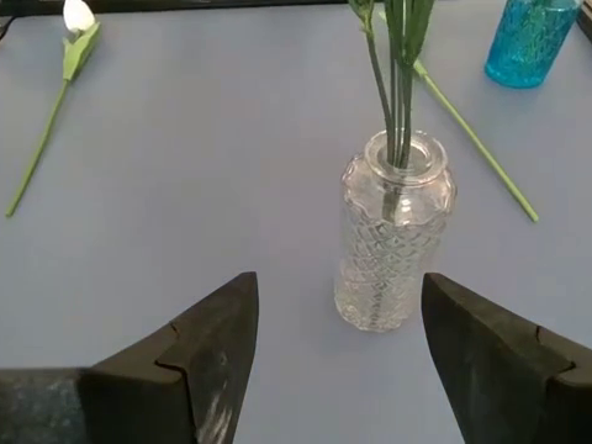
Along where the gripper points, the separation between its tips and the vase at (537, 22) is 0.317 meters.
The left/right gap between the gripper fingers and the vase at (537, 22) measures 0.205 meters right.
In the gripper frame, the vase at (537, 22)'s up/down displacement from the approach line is 0.102 meters up.
